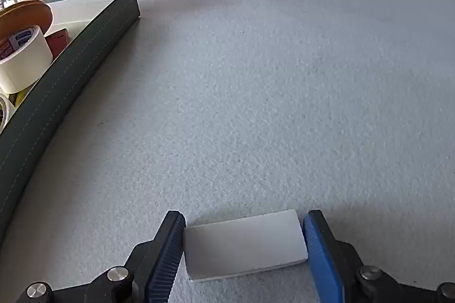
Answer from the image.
what length is the white block at 254,244
(Unit: centimeters)
5 centimeters
How far is the white block at 254,244 from me, looking through this camera (centimeters)?
11 centimeters
